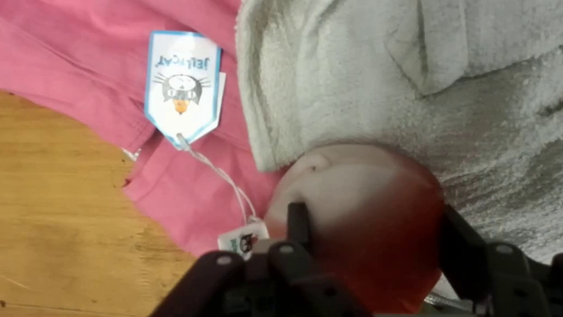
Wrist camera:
Operator: Work out how far the small tag located at (x=183, y=89) is from the camera's viewpoint. In centimeters, please. Number only.
Robot: 18.2
Operator: How far back from the lens is pixel (x=341, y=110)? In centimeters, please. Number only.
Robot: 16.9
Operator: how far away is pixel (x=315, y=153) from the camera in this shot
In centimeters, please. Number only.
Robot: 16.6
Operator: Depth estimate for pixel (x=135, y=72), please. In centimeters, please. Number only.
Robot: 19.2
Operator: Can you tell if pixel (x=235, y=268) is more than 20 cm away from the camera?
Robot: no
Operator: How far away from the viewer does pixel (x=187, y=124) sit? In centimeters, please. Number only.
Robot: 18.2
Operator: Is pixel (x=99, y=315) or pixel (x=485, y=314) the nearer one?
Robot: pixel (x=485, y=314)
Operator: Report the point-to-point distance between the small tag located at (x=183, y=89) and pixel (x=485, y=314). In centimeters, please. Number only.
Robot: 14.5
